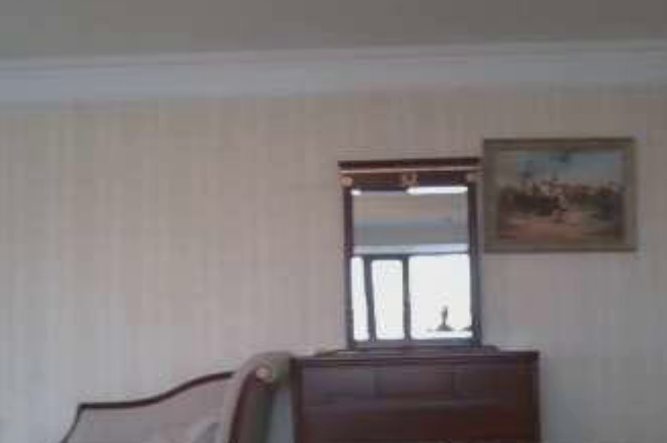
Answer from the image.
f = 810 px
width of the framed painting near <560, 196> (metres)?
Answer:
0.78 meters.
